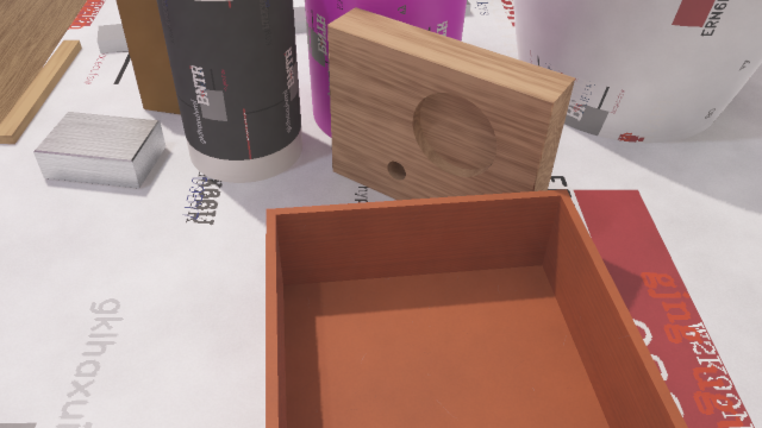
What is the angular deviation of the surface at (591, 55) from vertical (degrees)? 12°
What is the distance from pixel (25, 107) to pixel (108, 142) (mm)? 83 millimetres
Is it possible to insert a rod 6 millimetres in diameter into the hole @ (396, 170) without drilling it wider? yep
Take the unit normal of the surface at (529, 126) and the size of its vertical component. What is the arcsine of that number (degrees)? 0°
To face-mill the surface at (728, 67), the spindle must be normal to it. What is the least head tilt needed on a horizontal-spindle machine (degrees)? 12°
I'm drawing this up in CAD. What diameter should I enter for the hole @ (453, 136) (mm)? 43 millimetres
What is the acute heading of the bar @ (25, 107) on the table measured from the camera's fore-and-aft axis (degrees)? 1°
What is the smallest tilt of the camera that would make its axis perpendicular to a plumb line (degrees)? 42°
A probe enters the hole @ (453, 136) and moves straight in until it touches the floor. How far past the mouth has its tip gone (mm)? 7 millimetres
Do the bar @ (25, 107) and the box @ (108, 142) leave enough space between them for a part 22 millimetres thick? yep
